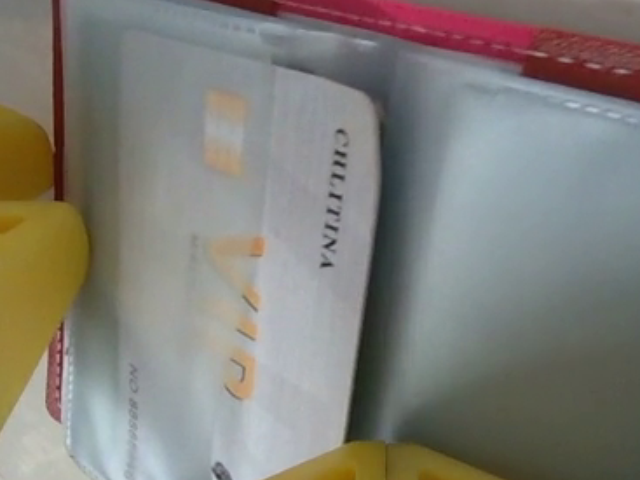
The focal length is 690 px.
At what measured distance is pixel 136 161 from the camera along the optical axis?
0.375ft

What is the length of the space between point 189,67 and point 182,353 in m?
0.046

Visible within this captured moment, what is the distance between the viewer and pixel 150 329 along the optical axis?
0.120 meters

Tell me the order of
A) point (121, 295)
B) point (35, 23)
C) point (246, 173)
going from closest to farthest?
point (246, 173) → point (121, 295) → point (35, 23)

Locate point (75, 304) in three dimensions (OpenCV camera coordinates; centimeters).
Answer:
(-4.7, 1.3, 13.9)

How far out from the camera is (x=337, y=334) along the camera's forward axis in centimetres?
9.0

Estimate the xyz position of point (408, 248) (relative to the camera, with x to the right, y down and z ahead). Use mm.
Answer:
(11, 1, 86)

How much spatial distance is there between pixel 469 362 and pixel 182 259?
1.94 inches

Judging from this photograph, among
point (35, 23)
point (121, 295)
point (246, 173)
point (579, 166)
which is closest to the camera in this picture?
point (579, 166)

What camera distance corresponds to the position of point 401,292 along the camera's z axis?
0.291 feet

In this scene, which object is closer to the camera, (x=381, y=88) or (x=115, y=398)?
(x=381, y=88)

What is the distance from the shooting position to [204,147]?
0.334ft

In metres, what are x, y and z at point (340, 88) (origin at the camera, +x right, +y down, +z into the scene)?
(0.003, -0.018, 0.083)

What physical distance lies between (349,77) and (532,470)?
0.176 ft

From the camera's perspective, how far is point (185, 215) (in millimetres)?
108

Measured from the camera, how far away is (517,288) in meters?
0.078

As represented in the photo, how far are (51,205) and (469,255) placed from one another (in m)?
0.076

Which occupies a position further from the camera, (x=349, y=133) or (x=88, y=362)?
(x=88, y=362)

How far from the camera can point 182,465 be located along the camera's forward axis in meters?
0.121

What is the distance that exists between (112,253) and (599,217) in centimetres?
8.6

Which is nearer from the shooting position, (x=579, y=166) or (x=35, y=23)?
(x=579, y=166)

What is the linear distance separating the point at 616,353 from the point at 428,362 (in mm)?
24

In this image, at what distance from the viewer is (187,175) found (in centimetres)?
10.6
